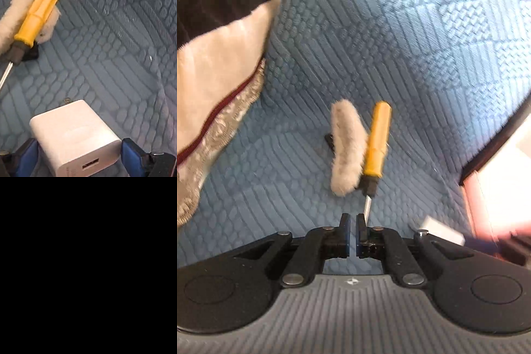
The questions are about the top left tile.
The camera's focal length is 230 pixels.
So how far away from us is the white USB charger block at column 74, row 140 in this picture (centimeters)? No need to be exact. 12cm.
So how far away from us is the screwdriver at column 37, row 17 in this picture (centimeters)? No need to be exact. 21cm.
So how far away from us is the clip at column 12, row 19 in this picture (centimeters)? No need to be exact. 21cm.
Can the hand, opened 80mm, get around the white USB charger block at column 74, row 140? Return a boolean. True
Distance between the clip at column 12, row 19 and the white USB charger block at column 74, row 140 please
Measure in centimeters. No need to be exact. 14cm.
